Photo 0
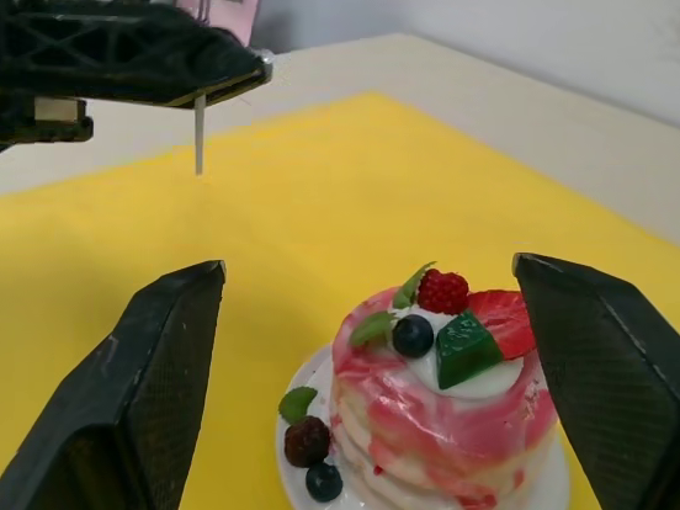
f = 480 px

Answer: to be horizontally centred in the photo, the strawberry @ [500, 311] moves left.
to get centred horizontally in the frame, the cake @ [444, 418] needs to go left.
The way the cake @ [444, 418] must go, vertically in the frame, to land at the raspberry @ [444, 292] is up.
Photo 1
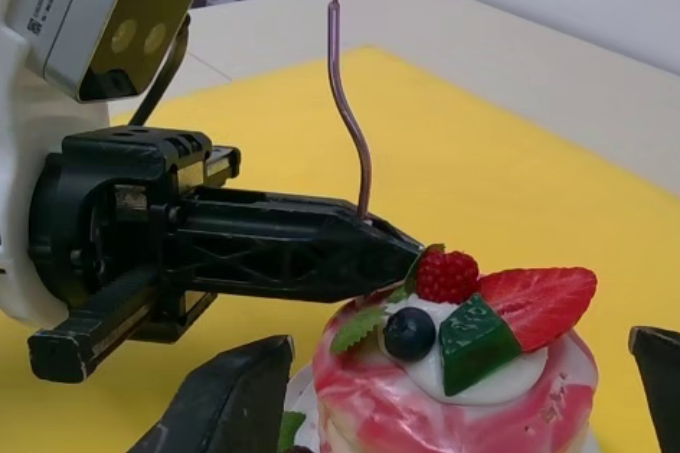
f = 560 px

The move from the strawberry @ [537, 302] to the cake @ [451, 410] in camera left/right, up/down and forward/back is 1 inch left, 1 inch down and 0 inches back.
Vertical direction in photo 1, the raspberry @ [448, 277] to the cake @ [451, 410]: down.
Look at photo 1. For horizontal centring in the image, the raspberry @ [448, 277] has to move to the left.
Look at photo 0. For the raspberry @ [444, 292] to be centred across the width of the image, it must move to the left.
